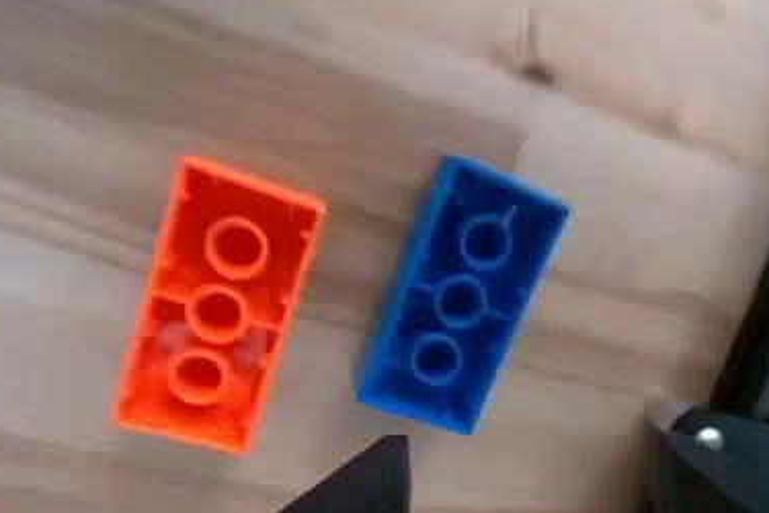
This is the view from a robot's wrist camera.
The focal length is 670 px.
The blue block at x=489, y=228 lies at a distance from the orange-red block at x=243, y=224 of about six centimetres.
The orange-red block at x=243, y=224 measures three centimetres across.
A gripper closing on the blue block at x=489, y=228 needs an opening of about three centimetres.
